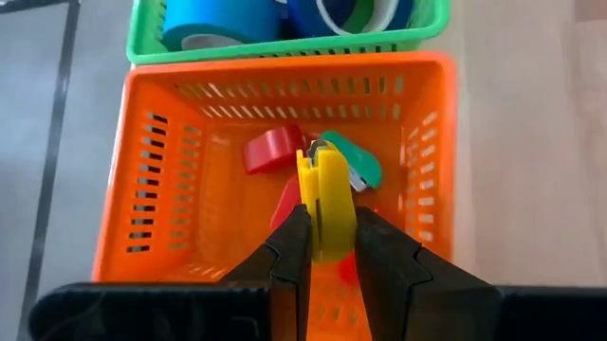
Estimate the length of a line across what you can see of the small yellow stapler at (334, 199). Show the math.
Physical size ≈ 1.5 cm
Opposite edges: (305, 203), (351, 197)
Size in the image = √((351 − 305)² + (203 − 197)²) = 46 px
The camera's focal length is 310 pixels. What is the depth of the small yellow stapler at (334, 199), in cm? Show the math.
Depth = focal length × physical size ÷ size in the image = 310 × 1.5 ÷ 46 = 10.1 cm
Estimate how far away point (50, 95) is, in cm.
138.8
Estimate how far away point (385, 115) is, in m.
0.16
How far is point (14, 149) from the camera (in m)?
1.39
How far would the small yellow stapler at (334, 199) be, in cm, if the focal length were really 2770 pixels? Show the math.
Depth = focal length × physical size ÷ size in the image = 2770 × 1.5 ÷ 46 = 90.3 cm
